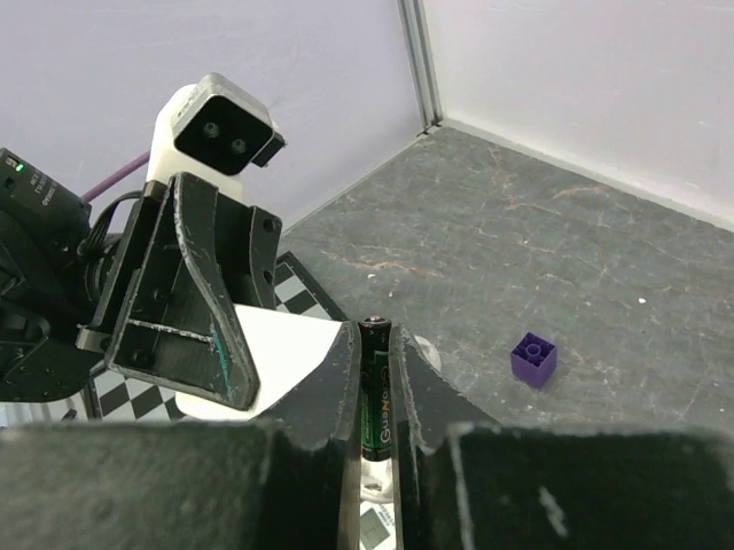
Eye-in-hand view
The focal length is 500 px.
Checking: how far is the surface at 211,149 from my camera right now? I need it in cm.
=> about 27.2 cm
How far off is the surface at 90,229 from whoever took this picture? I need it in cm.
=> about 29.5 cm
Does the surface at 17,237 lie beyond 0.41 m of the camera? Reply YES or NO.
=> NO
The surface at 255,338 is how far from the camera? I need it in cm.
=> about 20.6 cm
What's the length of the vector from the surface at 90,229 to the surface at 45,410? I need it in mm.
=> about 455 mm
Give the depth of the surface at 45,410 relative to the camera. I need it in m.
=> about 0.628 m
